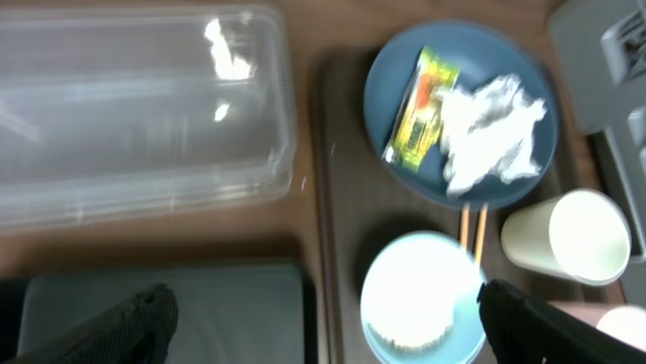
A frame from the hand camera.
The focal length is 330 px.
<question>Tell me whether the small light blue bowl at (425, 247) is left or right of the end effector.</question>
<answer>right</answer>
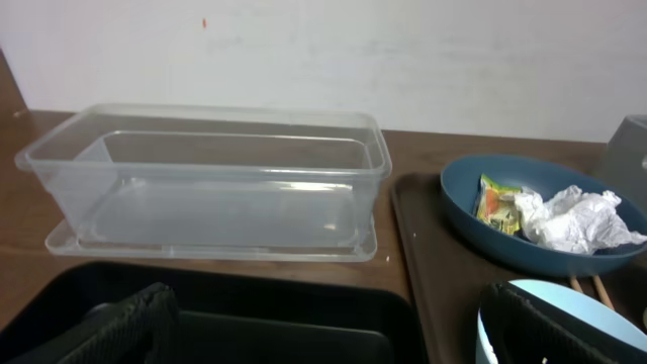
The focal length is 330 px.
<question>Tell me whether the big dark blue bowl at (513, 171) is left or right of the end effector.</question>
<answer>right</answer>
